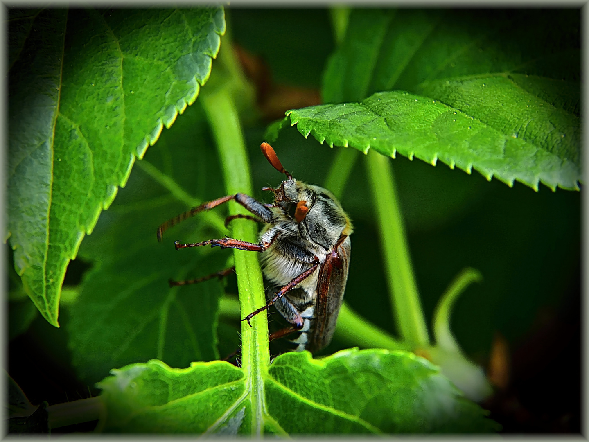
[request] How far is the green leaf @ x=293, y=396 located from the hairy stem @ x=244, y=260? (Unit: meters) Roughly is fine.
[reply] ~0.02 m
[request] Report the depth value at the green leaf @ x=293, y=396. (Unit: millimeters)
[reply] The depth is 104 mm.
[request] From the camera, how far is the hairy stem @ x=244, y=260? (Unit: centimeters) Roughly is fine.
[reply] Its depth is about 11 cm.
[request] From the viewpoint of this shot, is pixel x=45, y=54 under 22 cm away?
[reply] Yes.
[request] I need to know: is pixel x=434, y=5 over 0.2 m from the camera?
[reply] No.
